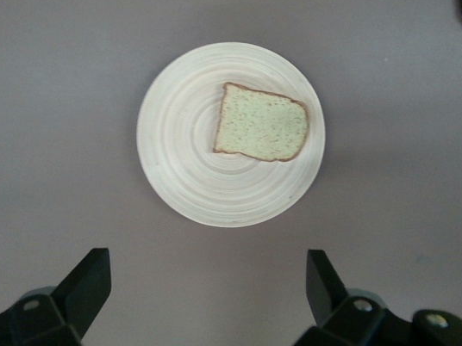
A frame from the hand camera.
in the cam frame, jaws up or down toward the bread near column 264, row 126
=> Up.
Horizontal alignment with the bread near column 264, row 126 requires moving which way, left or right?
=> Right.
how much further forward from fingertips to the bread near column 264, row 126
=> 38.2 cm.
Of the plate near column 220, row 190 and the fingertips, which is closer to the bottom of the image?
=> The fingertips.
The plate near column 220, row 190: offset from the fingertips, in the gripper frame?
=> Left: 0.6 cm, then down: 5.5 cm, then forward: 40.7 cm.
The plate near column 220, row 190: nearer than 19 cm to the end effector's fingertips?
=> No.
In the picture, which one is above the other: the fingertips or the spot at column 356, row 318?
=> The fingertips.
